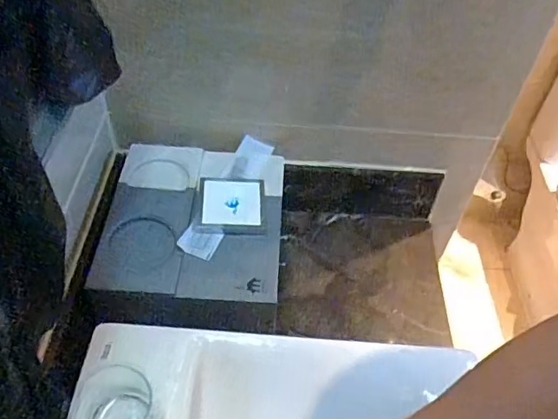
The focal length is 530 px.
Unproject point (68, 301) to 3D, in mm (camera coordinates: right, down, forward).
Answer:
(-240, 105, 600)

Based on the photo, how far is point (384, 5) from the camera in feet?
2.162

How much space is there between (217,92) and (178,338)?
379 mm

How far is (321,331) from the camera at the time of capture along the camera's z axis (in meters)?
0.777

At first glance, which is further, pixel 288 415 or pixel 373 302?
pixel 373 302

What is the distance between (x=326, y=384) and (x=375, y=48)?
44.6cm

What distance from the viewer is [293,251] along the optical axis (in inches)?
32.66

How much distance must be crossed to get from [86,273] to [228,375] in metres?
0.211

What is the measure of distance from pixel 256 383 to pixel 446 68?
49.3 cm

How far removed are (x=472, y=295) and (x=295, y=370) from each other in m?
1.357

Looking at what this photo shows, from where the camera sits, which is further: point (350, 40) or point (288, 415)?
point (350, 40)

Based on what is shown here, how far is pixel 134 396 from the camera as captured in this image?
1.743ft

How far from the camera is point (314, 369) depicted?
58.1 cm

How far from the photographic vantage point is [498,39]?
2.330 ft

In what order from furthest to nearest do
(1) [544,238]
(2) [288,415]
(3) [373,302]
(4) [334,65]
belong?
1. (1) [544,238]
2. (3) [373,302]
3. (4) [334,65]
4. (2) [288,415]

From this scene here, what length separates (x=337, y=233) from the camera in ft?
3.062

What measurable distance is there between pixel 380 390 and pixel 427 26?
459mm

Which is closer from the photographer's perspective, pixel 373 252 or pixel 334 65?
pixel 334 65

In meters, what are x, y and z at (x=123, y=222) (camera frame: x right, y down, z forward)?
(-0.203, 0.018, 0.686)

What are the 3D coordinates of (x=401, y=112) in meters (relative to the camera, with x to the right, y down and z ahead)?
(0.184, -0.146, 0.788)

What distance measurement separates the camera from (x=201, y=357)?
56.7cm

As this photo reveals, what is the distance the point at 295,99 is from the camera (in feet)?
2.608

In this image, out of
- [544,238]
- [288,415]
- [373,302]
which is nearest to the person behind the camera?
[288,415]
